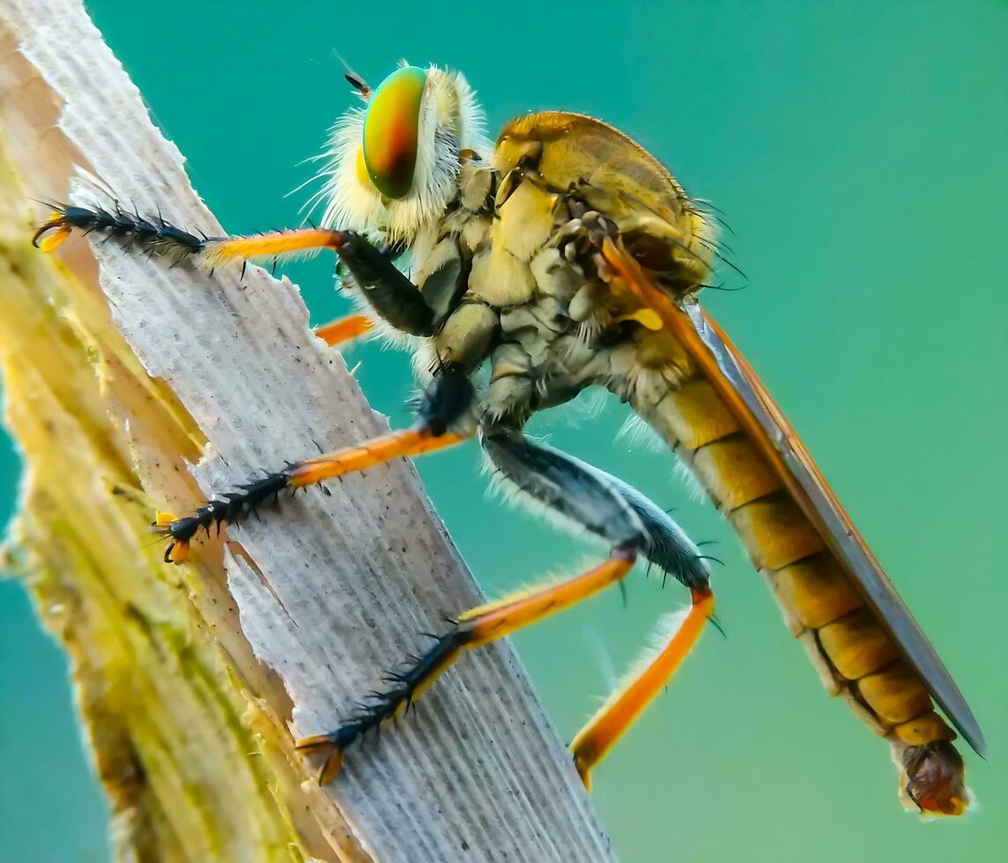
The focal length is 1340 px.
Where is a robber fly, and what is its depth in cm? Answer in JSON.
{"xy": [551, 332], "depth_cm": 3.2}
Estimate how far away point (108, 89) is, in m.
0.03
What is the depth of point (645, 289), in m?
0.03
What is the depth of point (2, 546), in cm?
2.4
